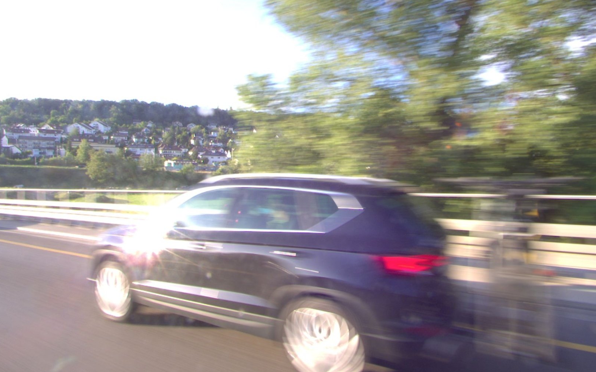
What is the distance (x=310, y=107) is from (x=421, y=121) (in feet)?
17.6

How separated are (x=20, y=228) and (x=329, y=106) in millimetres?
15915

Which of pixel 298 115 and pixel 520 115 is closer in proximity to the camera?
pixel 520 115

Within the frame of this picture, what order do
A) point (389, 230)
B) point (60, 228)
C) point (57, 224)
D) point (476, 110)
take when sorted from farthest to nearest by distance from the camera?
1. point (476, 110)
2. point (57, 224)
3. point (60, 228)
4. point (389, 230)

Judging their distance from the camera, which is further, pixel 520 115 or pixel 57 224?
pixel 520 115

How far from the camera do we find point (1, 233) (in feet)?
36.6

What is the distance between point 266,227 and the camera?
3088mm

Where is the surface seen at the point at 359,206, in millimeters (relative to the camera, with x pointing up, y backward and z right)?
(-144, -2620, 441)

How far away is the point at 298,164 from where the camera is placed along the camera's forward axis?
19803mm

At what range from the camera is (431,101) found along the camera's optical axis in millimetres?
17081

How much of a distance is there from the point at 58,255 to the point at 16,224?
7171mm

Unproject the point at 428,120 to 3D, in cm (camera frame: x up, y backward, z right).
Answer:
(296, -1699, 612)

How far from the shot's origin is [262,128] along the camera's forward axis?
19996 millimetres

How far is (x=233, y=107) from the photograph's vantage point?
18.6 metres

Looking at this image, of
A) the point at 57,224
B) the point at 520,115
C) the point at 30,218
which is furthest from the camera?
the point at 520,115

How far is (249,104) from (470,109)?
11.0 m

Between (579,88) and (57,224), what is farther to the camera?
(579,88)

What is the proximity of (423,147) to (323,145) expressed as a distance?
5.88 meters

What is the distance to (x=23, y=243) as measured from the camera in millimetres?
9422

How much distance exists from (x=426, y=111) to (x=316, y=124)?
199 inches

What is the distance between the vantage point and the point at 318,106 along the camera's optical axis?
22.3 metres

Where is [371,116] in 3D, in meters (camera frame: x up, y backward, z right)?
(3.45, -18.55, 3.74)

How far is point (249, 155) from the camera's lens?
18.5 metres
